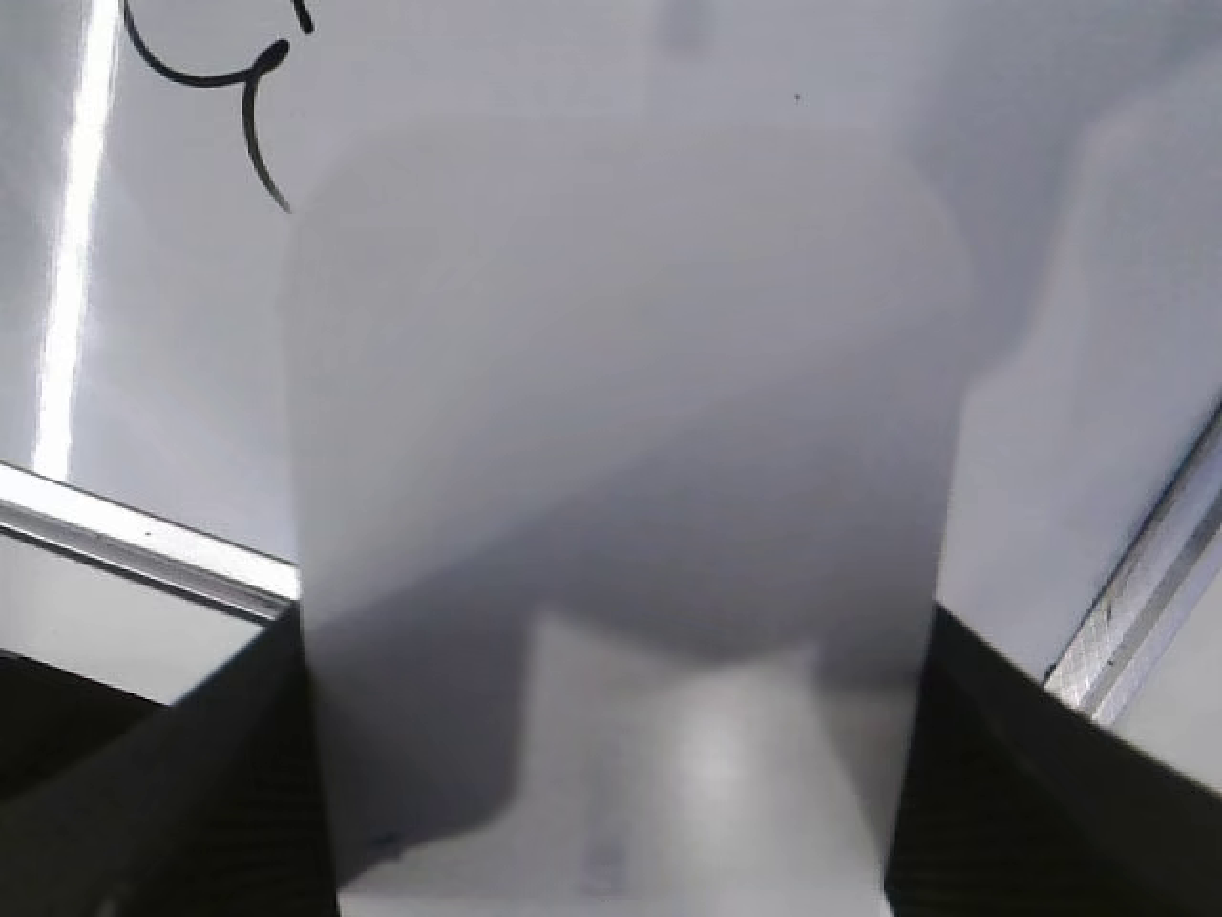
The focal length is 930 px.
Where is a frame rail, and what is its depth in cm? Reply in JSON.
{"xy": [134, 535], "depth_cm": 24.1}
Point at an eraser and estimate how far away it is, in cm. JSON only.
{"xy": [623, 478], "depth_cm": 8.9}
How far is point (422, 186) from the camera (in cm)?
8.4
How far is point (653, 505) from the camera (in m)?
0.09
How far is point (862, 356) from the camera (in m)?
0.09
